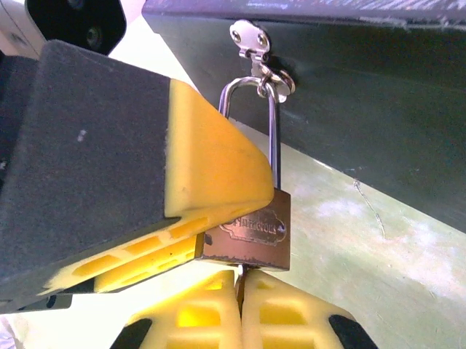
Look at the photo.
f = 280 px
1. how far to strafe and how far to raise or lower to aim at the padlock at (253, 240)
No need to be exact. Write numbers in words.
zero centimetres right, two centimetres up
